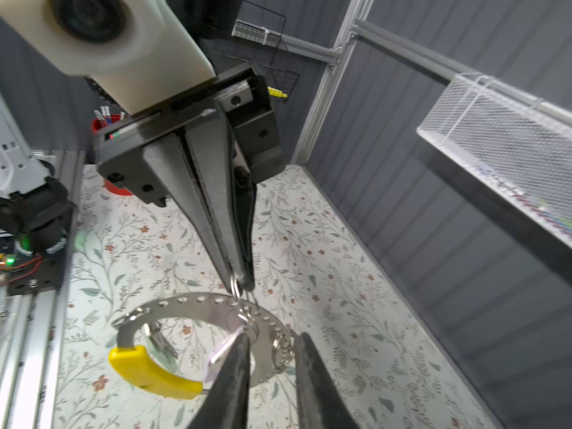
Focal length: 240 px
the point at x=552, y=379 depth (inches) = 18.4
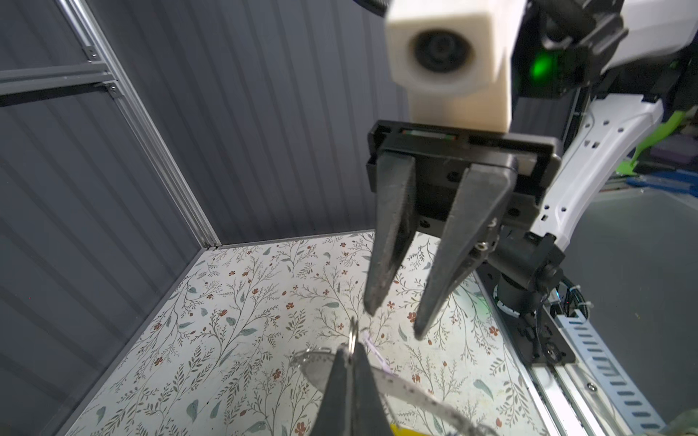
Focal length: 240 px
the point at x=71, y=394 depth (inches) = 17.1
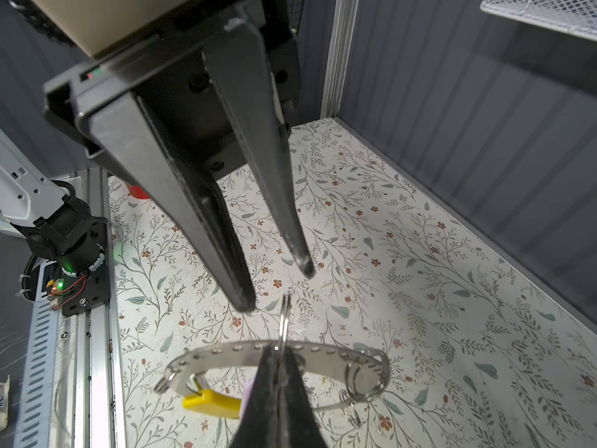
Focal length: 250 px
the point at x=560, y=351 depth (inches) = 17.3
